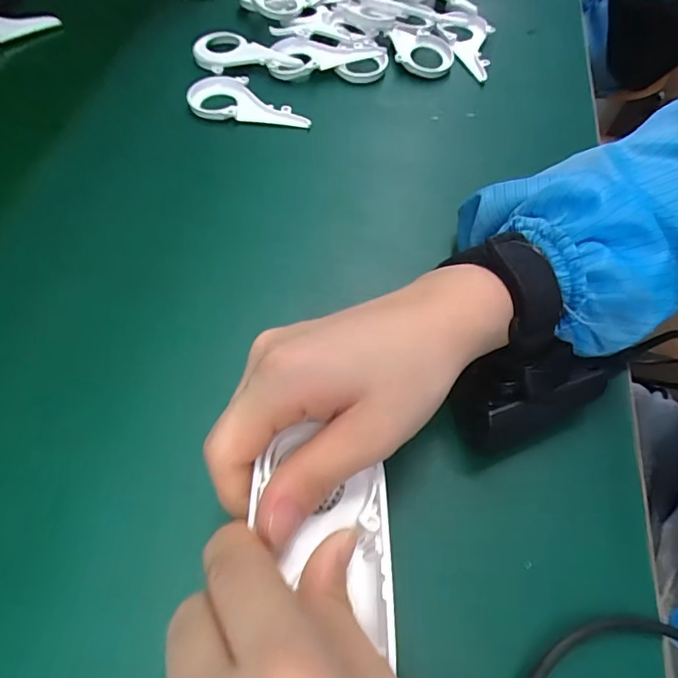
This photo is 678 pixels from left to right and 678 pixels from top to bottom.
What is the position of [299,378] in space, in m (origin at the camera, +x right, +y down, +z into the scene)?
(-0.014, 0.014, 0.161)

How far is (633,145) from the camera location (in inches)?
9.99

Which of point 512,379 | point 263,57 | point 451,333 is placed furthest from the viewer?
point 263,57

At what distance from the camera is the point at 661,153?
0.797 feet

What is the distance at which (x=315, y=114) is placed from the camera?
1.156ft

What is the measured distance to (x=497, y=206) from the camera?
0.242 metres

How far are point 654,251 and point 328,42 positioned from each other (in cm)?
31.0

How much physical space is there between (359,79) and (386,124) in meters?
0.045

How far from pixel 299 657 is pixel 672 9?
1.019 metres

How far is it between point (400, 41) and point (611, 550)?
1.336 feet

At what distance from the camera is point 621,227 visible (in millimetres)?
206

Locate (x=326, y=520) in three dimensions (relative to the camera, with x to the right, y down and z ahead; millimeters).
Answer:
(-5, 69, 177)

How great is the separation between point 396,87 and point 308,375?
0.311 meters

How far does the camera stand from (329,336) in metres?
0.172

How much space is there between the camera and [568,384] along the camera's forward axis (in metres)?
0.219

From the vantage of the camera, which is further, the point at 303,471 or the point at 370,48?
the point at 370,48

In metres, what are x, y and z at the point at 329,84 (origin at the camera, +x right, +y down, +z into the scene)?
(-0.007, -0.201, 0.368)

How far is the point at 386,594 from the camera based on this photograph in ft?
0.531

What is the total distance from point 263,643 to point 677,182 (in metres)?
0.268

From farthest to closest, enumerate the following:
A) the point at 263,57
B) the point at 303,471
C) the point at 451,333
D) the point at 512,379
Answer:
the point at 263,57
the point at 512,379
the point at 451,333
the point at 303,471

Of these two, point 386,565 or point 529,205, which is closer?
point 386,565

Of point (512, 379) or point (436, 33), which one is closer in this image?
point (512, 379)

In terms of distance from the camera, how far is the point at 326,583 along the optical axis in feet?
0.489
